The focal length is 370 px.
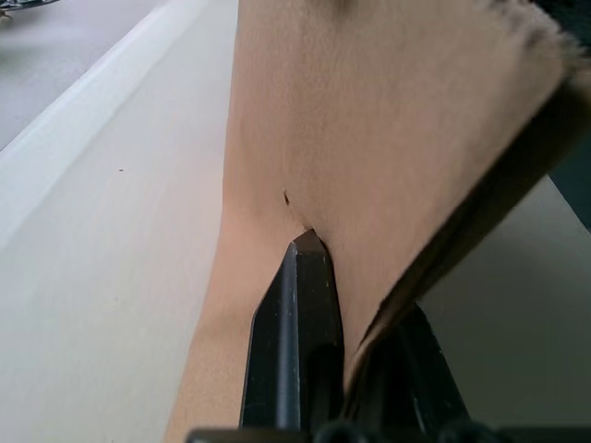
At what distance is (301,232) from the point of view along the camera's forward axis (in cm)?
9.5

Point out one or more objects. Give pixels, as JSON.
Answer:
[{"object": "paper wall", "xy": [369, 138]}]

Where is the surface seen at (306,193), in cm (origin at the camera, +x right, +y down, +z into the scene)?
(0.2, -0.7, 8.8)

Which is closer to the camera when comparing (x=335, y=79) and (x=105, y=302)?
(x=335, y=79)

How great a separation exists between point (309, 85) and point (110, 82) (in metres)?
0.283

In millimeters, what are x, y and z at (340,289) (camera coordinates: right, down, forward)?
(8, 12, 69)

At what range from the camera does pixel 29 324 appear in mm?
154

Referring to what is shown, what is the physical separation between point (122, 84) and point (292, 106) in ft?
0.868

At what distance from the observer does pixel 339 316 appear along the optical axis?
0.216ft

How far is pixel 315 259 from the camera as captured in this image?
73 mm

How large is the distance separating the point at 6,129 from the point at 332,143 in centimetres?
28.9

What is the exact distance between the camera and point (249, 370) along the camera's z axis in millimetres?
61

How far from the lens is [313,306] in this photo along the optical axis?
0.065 metres

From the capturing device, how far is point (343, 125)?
2.64 inches

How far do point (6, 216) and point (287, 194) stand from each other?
186 millimetres

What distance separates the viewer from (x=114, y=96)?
0.926 feet

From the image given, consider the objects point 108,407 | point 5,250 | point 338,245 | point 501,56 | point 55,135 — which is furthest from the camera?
point 55,135
